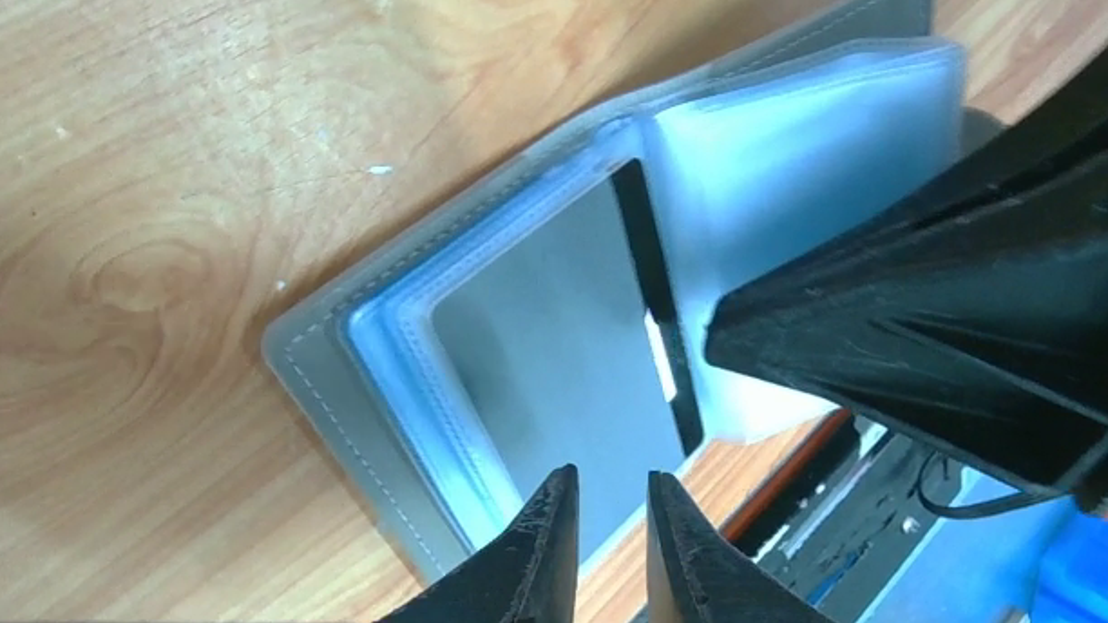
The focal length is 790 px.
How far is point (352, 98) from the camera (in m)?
0.122
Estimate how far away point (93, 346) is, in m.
0.111
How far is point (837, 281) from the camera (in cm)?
15.1
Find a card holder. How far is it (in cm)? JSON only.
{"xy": [489, 359], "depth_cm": 14.5}
